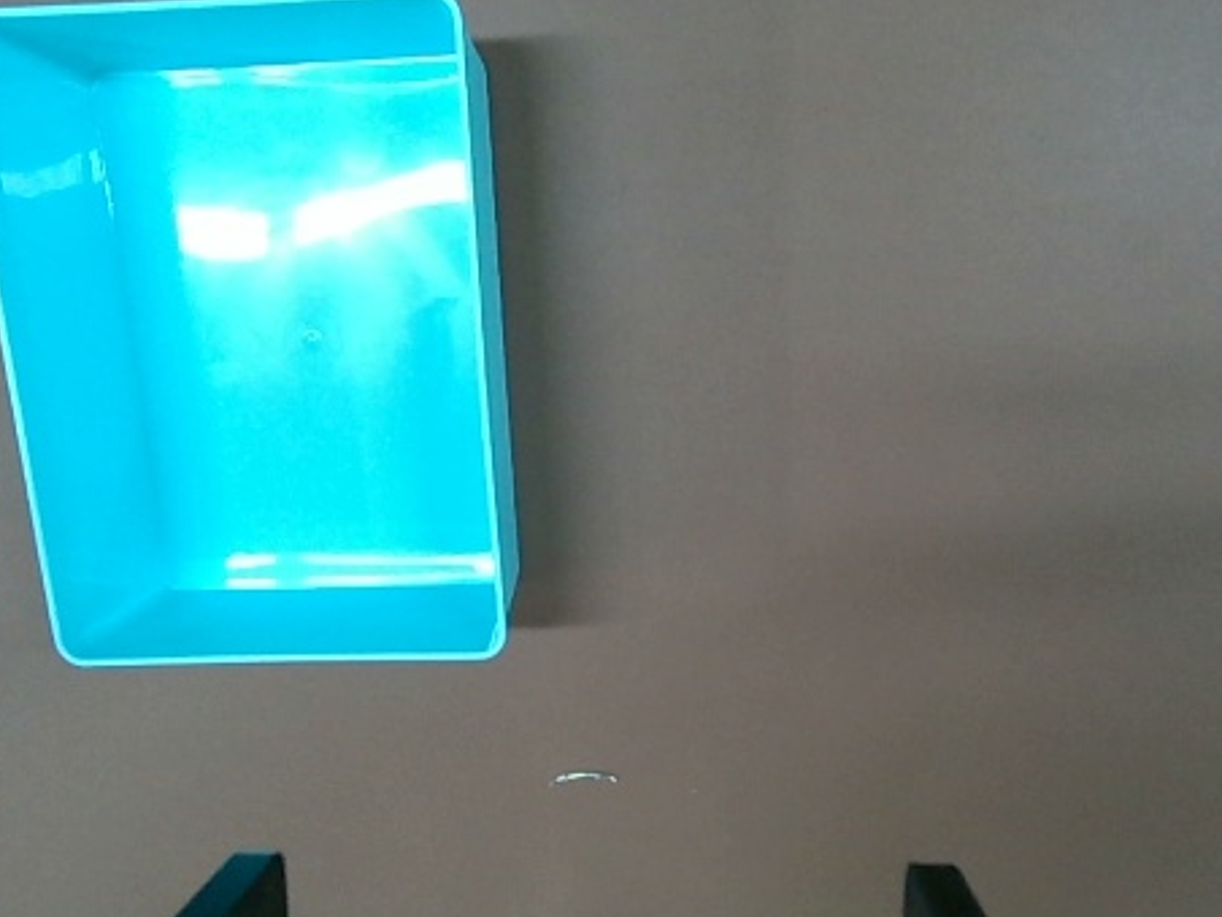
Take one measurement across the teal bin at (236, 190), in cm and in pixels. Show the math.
True size: about 32.3 cm
Edge pixels: (213, 1), (256, 657)
Size in the image = sqrt((256 - 213)^2 + (657 - 1)^2) = 657 px
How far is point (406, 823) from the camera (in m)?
0.678
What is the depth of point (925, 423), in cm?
60.4
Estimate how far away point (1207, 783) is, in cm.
65.2
